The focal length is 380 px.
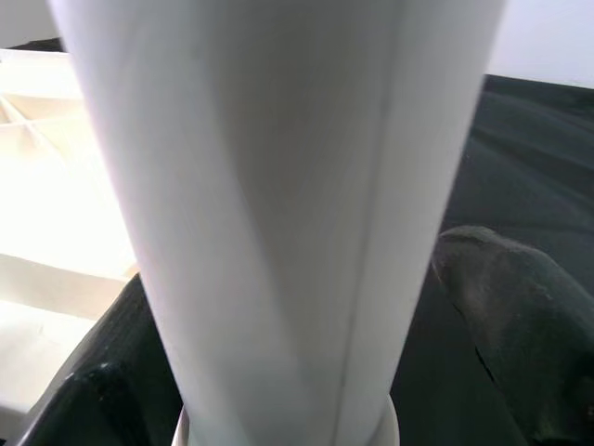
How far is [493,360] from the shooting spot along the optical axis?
0.074m

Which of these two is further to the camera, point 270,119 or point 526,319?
point 526,319

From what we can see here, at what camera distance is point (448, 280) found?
0.090 meters

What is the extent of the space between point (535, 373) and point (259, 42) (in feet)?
0.222

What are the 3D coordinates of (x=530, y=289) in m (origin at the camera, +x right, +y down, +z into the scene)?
(0.040, 0.012, 0.065)

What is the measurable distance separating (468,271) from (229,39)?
69mm

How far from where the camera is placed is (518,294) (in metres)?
0.068

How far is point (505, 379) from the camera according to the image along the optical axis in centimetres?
7.0

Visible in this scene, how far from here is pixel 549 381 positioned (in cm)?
6.1

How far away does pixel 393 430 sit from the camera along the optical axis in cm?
8.0

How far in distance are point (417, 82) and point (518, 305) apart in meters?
0.047

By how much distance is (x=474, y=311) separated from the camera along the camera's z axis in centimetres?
8.0

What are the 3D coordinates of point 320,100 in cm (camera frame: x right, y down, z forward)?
(0.3, -1.3, 4.2)

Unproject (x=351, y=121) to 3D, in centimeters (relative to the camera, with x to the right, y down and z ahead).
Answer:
(0.6, -1.1, 4.4)

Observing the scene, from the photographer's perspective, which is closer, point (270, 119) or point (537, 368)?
point (270, 119)

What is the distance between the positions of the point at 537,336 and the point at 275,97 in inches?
2.32

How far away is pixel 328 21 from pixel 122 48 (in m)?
0.023

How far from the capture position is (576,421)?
0.187 feet

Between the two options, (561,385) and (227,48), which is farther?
(561,385)

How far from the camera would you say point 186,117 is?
1.69 inches
